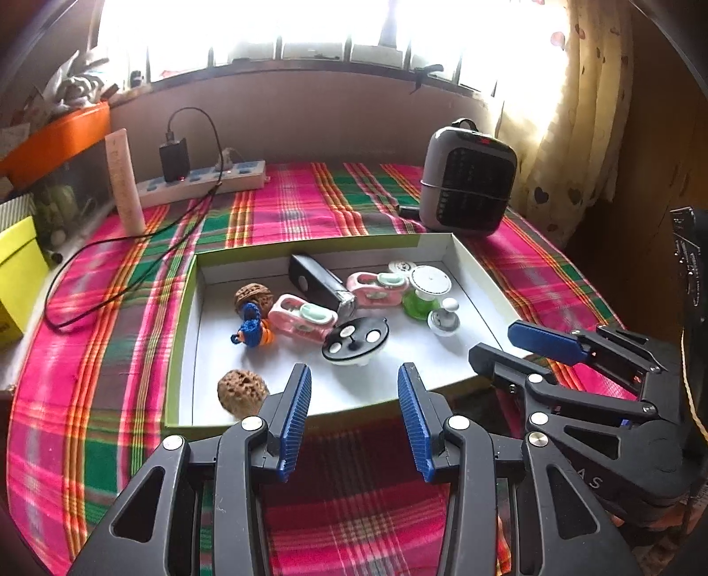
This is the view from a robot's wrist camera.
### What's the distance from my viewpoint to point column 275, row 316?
Estimated at 186 mm.

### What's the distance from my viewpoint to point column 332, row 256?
Estimated at 239 mm.

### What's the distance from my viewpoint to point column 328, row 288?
Estimated at 192 mm.

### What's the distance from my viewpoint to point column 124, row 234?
Estimated at 269 mm.

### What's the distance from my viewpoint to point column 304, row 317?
Estimated at 180 mm.

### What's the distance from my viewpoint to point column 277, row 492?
Estimated at 119 mm.

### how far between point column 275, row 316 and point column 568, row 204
Straight line: 880 mm.

